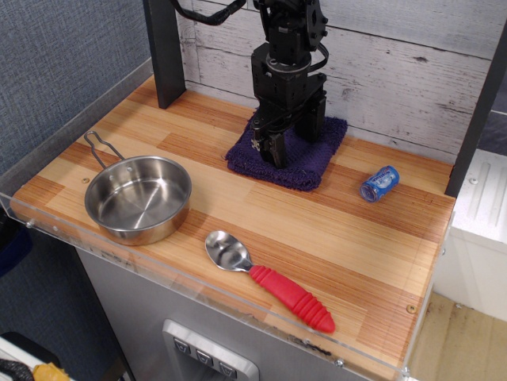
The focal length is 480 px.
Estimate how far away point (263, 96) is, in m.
0.463
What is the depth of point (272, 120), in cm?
44.0
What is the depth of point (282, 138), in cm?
45.6
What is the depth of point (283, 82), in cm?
43.0
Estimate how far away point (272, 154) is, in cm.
46.2
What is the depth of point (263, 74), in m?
0.443
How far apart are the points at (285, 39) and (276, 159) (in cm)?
11.8
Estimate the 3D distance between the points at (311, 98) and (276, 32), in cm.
10.0
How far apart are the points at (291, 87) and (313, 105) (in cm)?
5.8
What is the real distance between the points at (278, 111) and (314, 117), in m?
0.061
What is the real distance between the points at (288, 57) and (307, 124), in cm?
10.7
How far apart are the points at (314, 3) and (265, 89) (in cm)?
9.6
